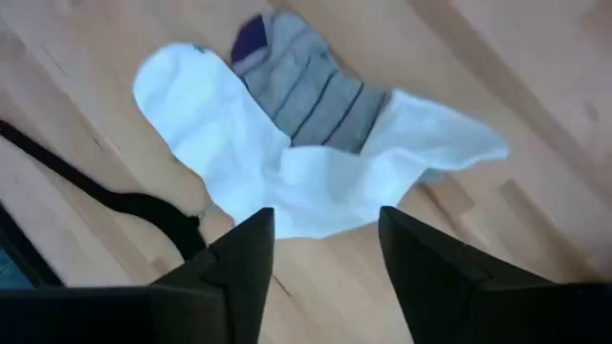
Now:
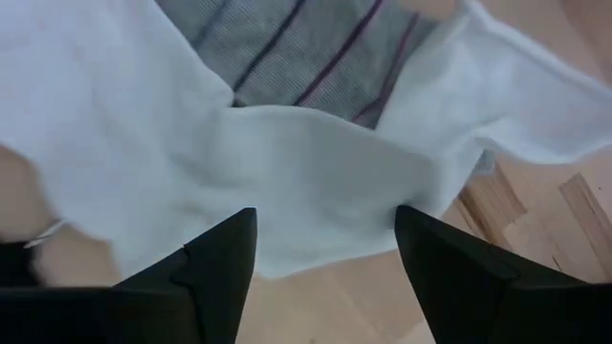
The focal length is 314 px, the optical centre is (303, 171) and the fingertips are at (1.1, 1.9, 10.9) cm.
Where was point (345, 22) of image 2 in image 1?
[343, 103]
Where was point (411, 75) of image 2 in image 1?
[376, 128]
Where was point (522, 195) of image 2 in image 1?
[471, 194]
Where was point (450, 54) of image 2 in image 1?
[395, 117]
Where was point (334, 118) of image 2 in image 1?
[341, 150]
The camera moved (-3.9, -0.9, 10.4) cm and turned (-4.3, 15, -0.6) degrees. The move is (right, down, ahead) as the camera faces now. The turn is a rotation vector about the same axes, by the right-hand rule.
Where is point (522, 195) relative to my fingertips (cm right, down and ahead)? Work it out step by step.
Same point in image 1: (471, 194)
Lens distortion: small
Without the rotation = (471, 194) rotated by (4.3, -15, 0.6) degrees = (376, 170)
Parallax in x = 376 - 522 = -146 px
Pixels from centre = 376 - 303 = 73 px
Depth = (focal length * move right - pixels from centre * move ahead) / parallax = (314 * (-3.9) - 73 * 10.4) / (-146) = (-1224.6 - 759.2) / (-146) = -1983.8 / (-146) = 13.6 cm
Right of the camera = (x - centre x) * depth / focal length = (522 - 303) * 13.6 / 314 = 9.5 cm
Down from the camera = (y - centre y) * depth / focal length = (195 - 171) * 13.6 / 314 = 1.0 cm
From the fingertips = (right, down, depth) - fingertips = (9.5, 1.0, 13.6) - (1.1, 1.9, 10.9) = (8.4, -0.9, 2.7) cm
Is that point where the fingertips would close? no
